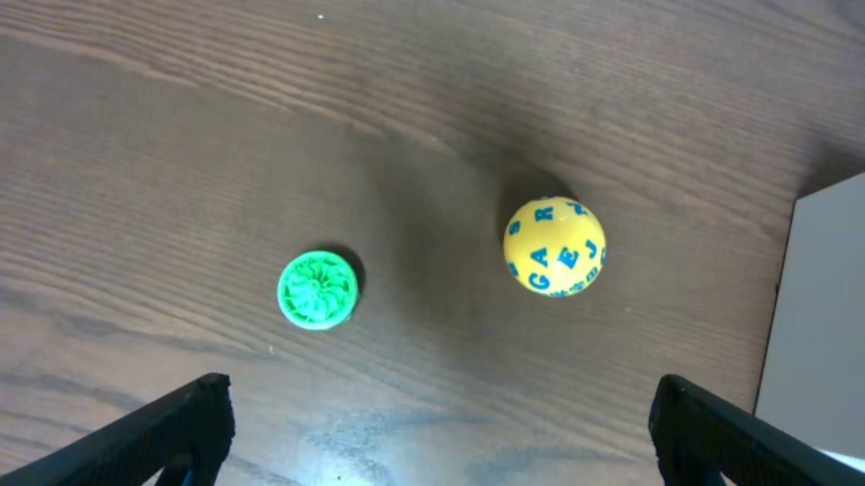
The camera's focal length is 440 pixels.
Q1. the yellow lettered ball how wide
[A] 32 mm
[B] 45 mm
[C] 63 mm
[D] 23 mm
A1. C

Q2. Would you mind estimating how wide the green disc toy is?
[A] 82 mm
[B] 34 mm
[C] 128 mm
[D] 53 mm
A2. D

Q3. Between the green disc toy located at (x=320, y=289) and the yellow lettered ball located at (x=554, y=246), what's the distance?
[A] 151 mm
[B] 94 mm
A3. A

